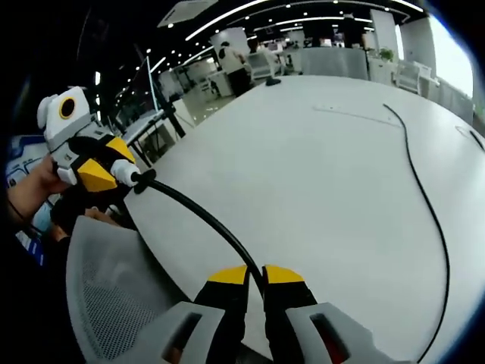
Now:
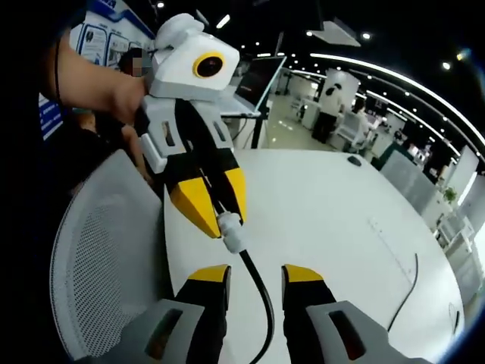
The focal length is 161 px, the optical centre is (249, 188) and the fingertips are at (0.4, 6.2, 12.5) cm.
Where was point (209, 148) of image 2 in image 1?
[94, 144]
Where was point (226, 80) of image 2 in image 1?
[83, 105]
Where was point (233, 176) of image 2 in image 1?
[113, 143]
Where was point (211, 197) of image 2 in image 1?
[101, 164]
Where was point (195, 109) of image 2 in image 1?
[79, 136]
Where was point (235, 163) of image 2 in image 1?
[113, 137]
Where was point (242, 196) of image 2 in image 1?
[127, 150]
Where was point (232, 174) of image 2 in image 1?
[111, 143]
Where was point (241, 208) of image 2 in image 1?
[128, 156]
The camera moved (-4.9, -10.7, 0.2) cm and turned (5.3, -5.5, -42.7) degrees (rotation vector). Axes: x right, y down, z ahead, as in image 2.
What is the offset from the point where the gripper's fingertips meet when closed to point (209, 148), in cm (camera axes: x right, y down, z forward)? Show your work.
Same point in image 1: (94, 144)
Lens distortion: too large to triangulate
Depth ≈ 13.9 cm
Right of the camera ≈ -3.7 cm
Down from the camera ≈ -3.7 cm
From the fingertips = (right, down, depth) - fingertips = (-3.7, -3.7, 13.9) - (0.4, 6.2, 12.5) = (-4.1, -9.9, 1.4) cm
Between the fingers? no
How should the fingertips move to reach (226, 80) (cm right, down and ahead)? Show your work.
Same point in image 1: (83, 105)
Lens distortion: too large to triangulate
Depth ≈ 13.3 cm
Right of the camera ≈ -2.4 cm
Down from the camera ≈ -10.9 cm
From the fingertips = (right, down, depth) - fingertips = (-2.4, -10.9, 13.3) - (0.4, 6.2, 12.5) = (-2.8, -17.1, 0.8) cm
Between the fingers? no
